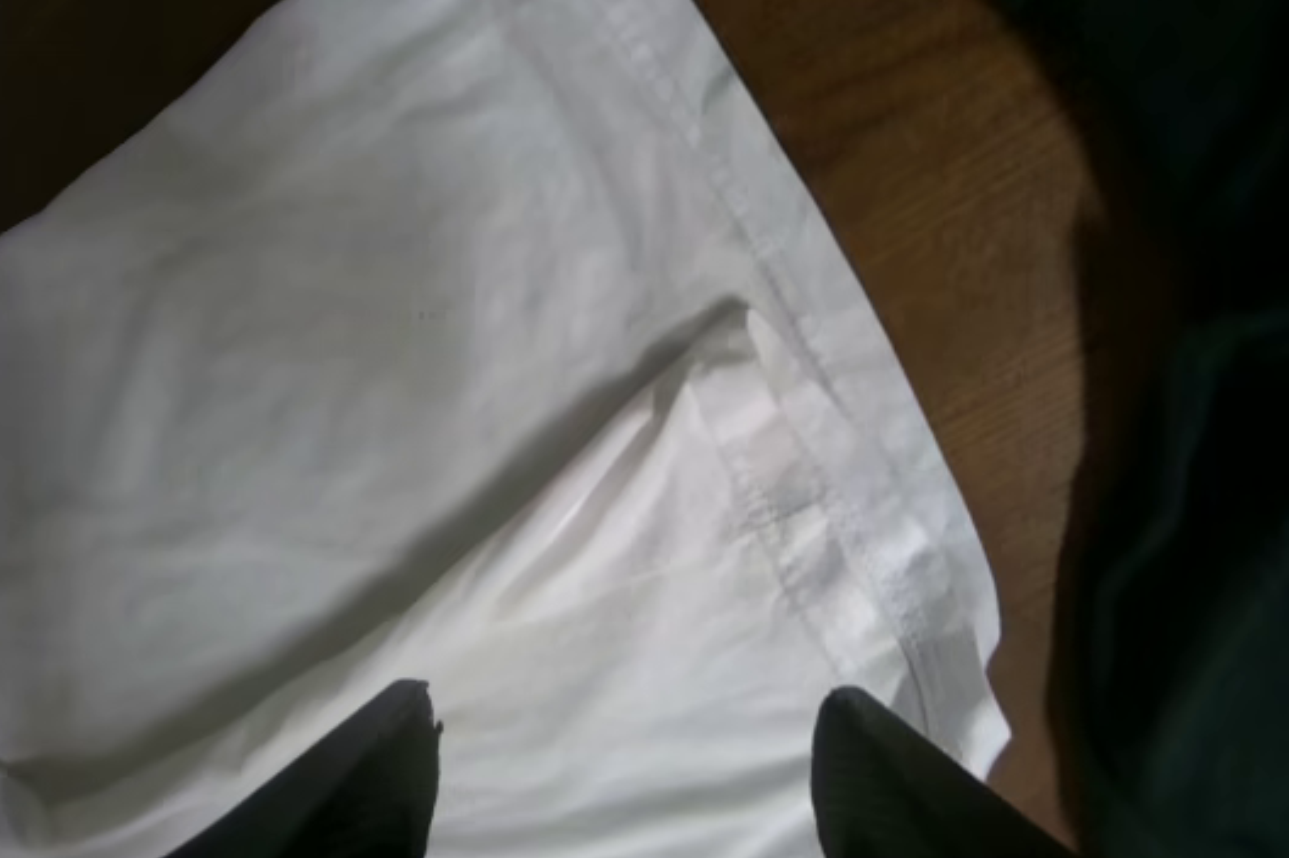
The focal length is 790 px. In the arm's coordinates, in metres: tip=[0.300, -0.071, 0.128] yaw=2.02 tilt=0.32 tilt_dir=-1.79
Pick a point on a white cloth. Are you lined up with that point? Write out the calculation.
White cloth: at (339, 415)
Going straight down, the gripper lands at: (746, 449)
Gap right in the image ≈ -0.123 m
Gap up in the image ≈ 0.005 m
Image right, in the arm's axes = (cos(yaw), sin(yaw)) = (cos(2.02), sin(2.02)) = (-0.434, 0.901)
Image up, in the arm's axes = (-sin(yaw), cos(yaw)) = (-0.901, -0.434)
Move = gap right × image right + gap up × image up = -0.123 × (-0.434, 0.901) + 0.005 × (-0.901, -0.434) = (0.049, -0.113) m
New position = tip + move = (0.300, -0.071) + (0.049, -0.113) = (0.349, -0.184) m
Distance to move = √(0.049² + (-0.113)²) = 0.123 m
Lined up (within 0.02 m)? 0.123 ≥ 0.02, so no
